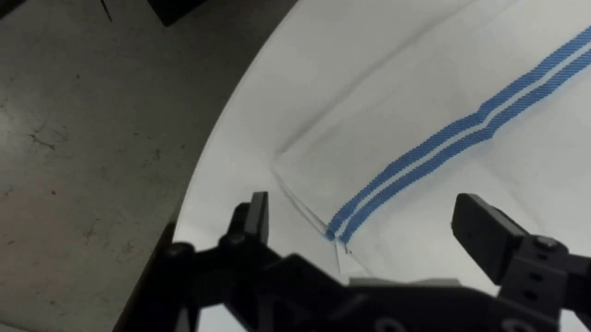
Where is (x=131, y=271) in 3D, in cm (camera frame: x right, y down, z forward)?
(-55.2, 35.0, 113.3)

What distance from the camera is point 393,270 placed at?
28.7 centimetres

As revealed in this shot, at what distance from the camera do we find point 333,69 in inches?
9.02

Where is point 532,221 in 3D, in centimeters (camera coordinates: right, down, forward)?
(19.5, 4.5, 28.1)

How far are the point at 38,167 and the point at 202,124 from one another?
1.631 feet

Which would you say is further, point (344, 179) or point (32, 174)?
point (32, 174)

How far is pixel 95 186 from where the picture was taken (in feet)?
3.357

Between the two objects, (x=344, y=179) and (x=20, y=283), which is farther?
(x=20, y=283)

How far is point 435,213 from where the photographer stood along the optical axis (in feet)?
0.889

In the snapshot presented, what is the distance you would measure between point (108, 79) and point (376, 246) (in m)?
0.919

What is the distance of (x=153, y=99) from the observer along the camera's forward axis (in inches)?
37.42

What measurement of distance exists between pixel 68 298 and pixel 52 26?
869 millimetres

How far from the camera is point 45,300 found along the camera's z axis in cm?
114.7

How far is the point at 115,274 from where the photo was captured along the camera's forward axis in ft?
3.719

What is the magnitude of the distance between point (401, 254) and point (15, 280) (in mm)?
1339

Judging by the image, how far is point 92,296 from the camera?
45.60 inches

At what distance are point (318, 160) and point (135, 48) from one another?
0.849 metres

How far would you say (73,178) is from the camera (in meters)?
1.009

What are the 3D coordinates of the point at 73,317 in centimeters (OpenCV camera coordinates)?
(-77.6, 52.2, 118.1)

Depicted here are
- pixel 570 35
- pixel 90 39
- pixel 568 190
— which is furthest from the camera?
pixel 90 39

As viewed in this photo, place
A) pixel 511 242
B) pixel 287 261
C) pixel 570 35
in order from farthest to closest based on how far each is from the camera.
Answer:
pixel 570 35
pixel 511 242
pixel 287 261

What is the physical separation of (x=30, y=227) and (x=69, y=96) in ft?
1.481

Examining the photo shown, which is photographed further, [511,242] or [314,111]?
[314,111]
